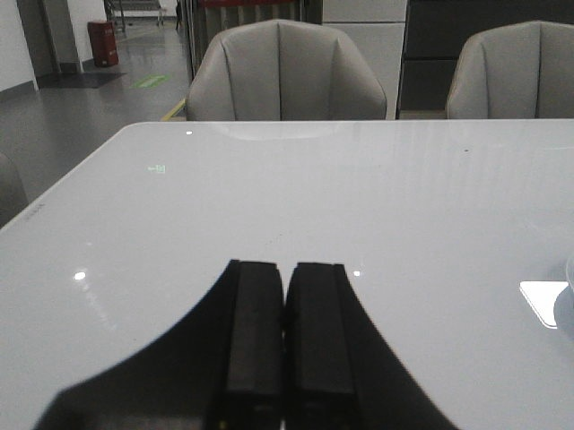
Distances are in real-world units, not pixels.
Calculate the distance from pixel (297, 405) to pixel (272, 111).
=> 1121 millimetres.
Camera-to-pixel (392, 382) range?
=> 74 millimetres.
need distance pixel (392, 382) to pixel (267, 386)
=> 21 millimetres.
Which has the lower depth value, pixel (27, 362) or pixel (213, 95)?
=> Pixel (27, 362).
